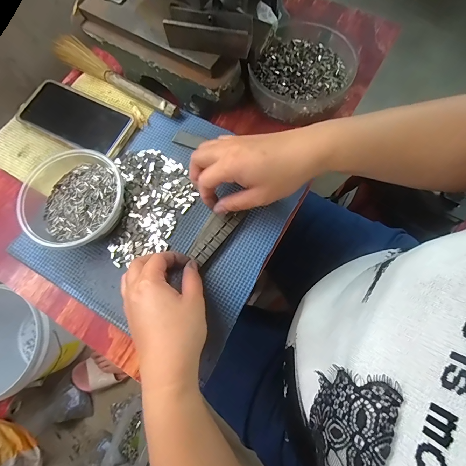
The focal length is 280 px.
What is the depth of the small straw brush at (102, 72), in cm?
39.1
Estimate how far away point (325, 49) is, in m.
0.360
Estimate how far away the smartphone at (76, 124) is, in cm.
37.7
